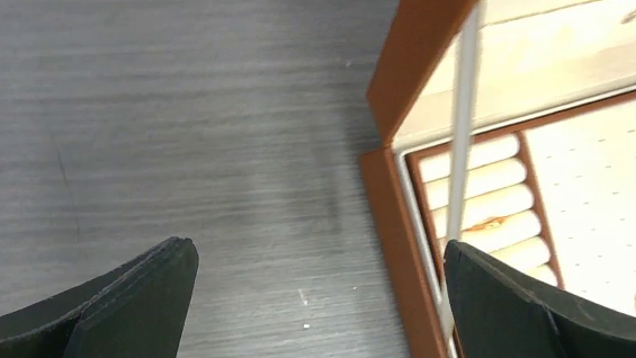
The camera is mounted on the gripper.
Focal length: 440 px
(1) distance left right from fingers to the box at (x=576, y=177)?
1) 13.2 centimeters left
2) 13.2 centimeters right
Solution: 2)
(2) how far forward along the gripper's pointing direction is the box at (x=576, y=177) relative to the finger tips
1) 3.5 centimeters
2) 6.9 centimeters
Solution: 2)
